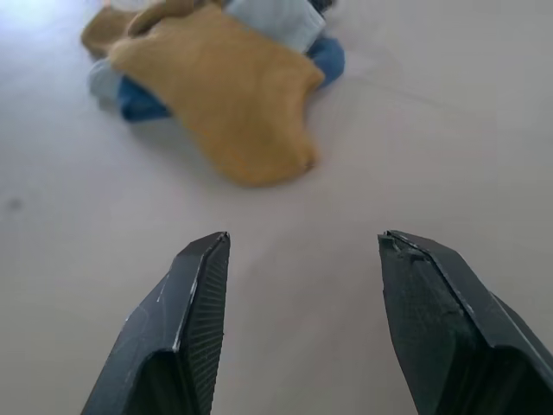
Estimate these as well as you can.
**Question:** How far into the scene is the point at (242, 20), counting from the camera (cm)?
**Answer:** 21.9

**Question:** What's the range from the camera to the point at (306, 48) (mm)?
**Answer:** 216

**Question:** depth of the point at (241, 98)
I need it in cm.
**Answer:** 19.0

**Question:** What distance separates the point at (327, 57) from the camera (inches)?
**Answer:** 9.1

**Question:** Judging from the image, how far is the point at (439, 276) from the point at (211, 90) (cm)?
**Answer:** 16.3

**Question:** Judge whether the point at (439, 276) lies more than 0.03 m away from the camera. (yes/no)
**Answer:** yes

